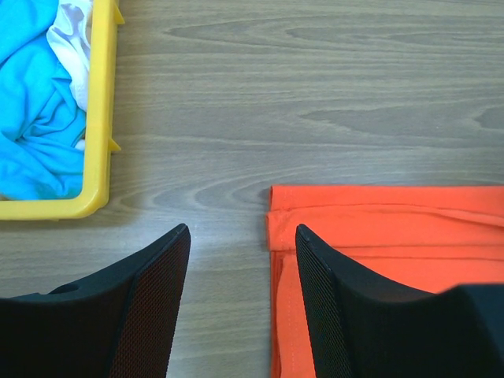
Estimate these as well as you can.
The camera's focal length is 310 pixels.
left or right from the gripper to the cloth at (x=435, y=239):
Right
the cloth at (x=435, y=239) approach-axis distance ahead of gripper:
68 mm
